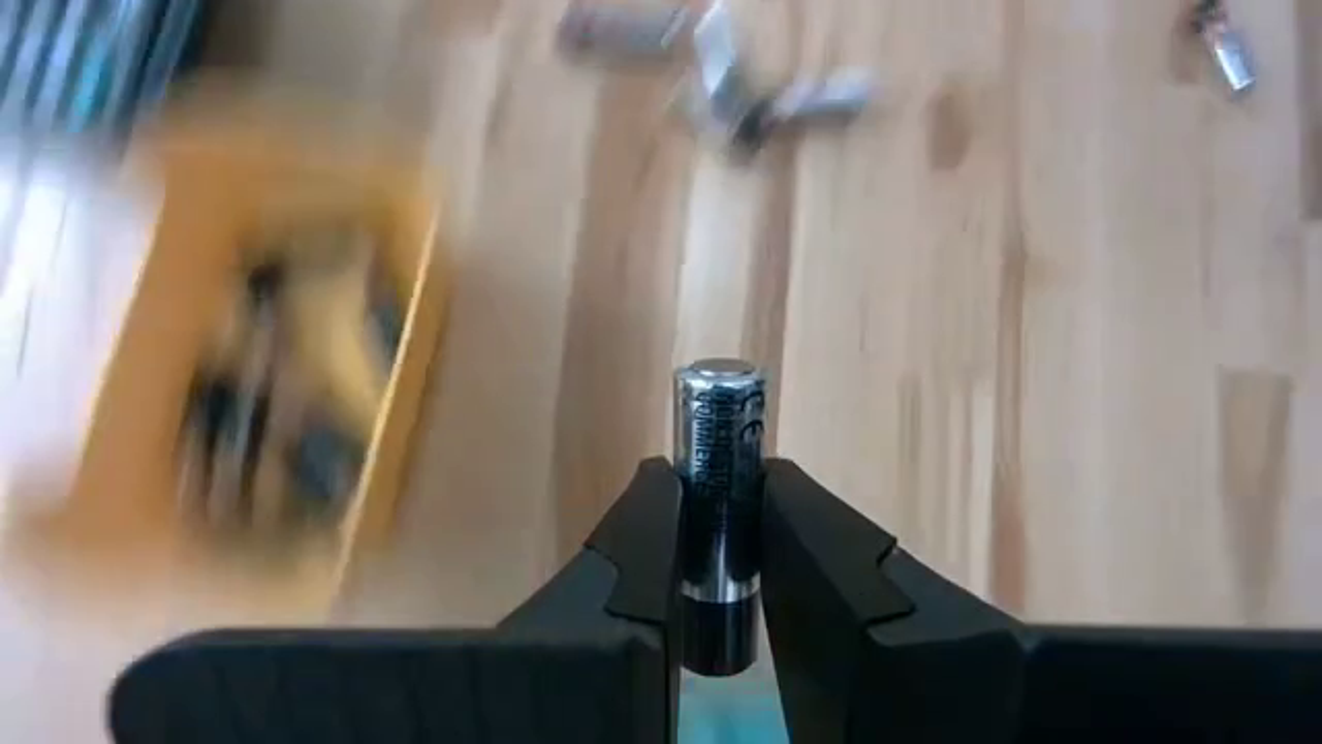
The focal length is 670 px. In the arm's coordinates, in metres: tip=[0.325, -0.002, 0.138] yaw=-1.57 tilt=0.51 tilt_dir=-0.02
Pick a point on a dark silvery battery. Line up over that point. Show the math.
Dark silvery battery: pixel (719, 447)
Going straight down, the gripper lands at: (727, 494)
Gap right in the image ≈ -0.003 m
Gap up in the image ≈ 0.006 m
Image right, in the arm's axes = (cos(yaw), sin(yaw)) = (cos(-1.57), sin(-1.57)) = (0.001, -1.000)
Image up, in the arm's axes = (-sin(yaw), cos(yaw)) = (1.000, 0.001)
Move = gap right * image right + gap up * image up = -0.003 * (0.001, -1.000) + 0.006 * (1.000, 0.001) = (0.006, 0.003) m
New position = tip + move = (0.325, -0.002) + (0.006, 0.003) = (0.331, 0.001) m
Distance to move = sqrt(0.006^2 + 0.003^2) = 0.007 m
Lined up already (within 0.02 m)? 0.007 < 0.02, so yes
